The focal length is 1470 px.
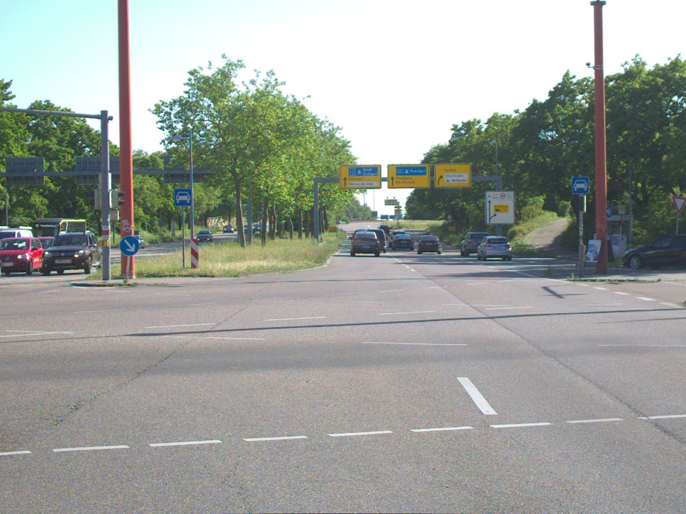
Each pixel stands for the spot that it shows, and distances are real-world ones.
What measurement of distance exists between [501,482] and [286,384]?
5.93m

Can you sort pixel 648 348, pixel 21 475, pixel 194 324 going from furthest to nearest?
1. pixel 194 324
2. pixel 648 348
3. pixel 21 475

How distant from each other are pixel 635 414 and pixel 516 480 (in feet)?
11.8

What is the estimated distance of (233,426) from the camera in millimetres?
11856

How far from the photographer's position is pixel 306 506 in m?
8.50

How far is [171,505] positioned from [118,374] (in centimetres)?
766

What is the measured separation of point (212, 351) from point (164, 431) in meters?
7.07

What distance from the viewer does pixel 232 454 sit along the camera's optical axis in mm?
10474

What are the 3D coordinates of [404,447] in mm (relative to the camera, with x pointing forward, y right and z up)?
(10822, 457, -1394)

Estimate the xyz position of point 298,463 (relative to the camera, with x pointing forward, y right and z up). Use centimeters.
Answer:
(1003, -31, -140)

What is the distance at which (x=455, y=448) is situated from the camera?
1080 centimetres

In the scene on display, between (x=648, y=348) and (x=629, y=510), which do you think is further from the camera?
(x=648, y=348)

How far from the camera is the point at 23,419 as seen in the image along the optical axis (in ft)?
40.0

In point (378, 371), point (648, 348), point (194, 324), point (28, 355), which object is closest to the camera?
point (378, 371)

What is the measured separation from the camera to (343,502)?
8588mm

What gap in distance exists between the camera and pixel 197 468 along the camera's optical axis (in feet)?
32.4

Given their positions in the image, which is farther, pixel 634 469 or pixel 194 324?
pixel 194 324

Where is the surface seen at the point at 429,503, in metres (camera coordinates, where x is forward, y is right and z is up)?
(8.65, 0.51, -1.44)

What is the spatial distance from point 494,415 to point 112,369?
5394mm

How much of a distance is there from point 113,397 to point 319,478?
15.3 ft

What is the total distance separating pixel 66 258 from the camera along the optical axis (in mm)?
54350

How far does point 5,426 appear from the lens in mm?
11862

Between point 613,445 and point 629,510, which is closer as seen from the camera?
point 629,510
